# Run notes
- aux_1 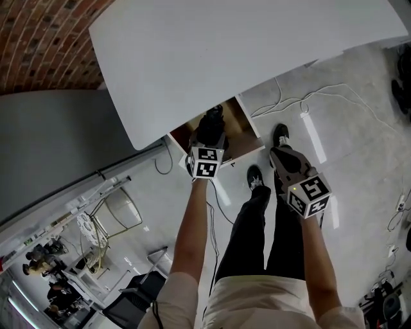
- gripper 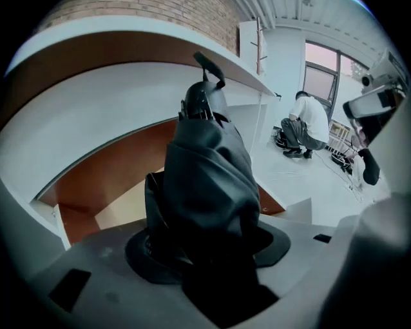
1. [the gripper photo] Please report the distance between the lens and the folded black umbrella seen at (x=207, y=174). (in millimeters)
The folded black umbrella seen at (x=207, y=174) sits about 51 millimetres away.
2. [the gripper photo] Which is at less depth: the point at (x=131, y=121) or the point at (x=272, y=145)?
Should be the point at (x=131, y=121).
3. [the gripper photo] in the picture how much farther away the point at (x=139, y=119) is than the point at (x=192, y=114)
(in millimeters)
23 millimetres more distance.
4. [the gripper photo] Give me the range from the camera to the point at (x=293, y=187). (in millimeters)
It's 826 millimetres away.
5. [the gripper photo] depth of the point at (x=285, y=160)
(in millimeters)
That's 1134 millimetres.
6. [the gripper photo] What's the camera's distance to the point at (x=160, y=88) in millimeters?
Depth: 92 millimetres.
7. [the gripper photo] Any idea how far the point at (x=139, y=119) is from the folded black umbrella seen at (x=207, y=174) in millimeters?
Roughly 101 millimetres in a straight line.
